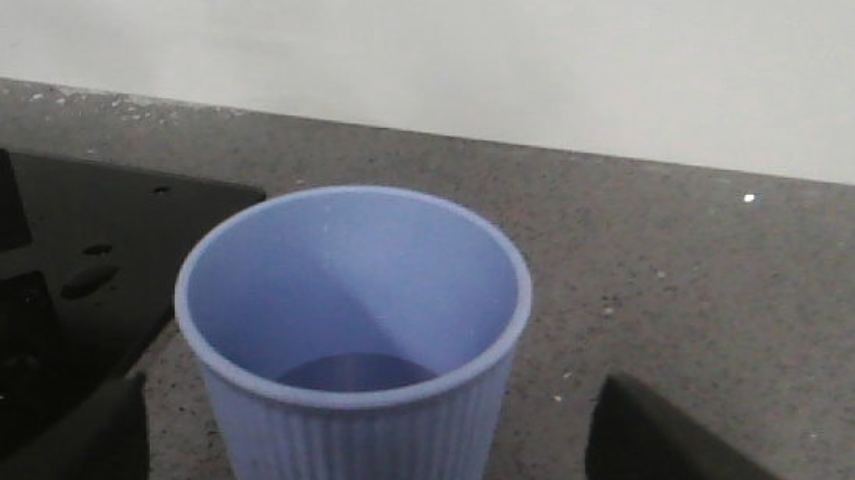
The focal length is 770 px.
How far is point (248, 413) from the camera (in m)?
0.16
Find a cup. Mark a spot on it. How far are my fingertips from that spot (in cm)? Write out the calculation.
Where the fingertips would meet: at (389, 432), depth: about 11.7 cm
Cup: at (351, 398), depth: about 15.1 cm
Ahead = object depth - fingertip depth = 15.1 - 11.7 = 3.4 cm
Right of the fingertips: about -0.6 cm
Down from the fingertips: about 0.3 cm
Total distance = sqrt(ahead^2 + right^2 + down^2) = sqrt(3.4^2 + (-0.6)^2 + 0.3^2) = 3.5 cm
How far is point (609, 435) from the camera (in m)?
0.10
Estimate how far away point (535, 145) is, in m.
0.46
